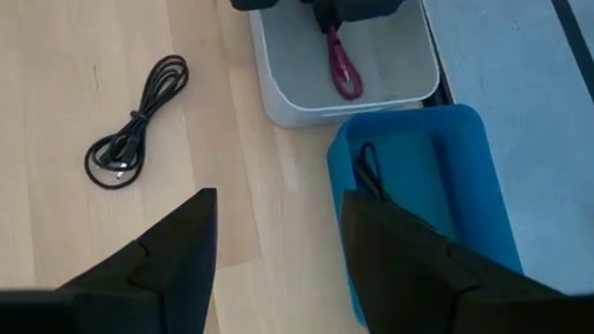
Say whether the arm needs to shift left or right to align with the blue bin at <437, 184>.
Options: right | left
right
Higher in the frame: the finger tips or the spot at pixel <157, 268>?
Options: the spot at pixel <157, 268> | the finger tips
the finger tips
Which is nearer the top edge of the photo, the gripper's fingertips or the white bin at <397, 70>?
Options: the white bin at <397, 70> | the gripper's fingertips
the white bin at <397, 70>
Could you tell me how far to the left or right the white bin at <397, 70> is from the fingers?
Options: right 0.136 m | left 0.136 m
right 0.136 m
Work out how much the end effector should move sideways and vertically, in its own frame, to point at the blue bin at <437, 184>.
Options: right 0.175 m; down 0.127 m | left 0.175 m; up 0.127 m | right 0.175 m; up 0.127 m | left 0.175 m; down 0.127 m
right 0.175 m; down 0.127 m
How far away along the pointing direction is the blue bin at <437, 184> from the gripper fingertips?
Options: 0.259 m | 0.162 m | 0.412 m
0.259 m
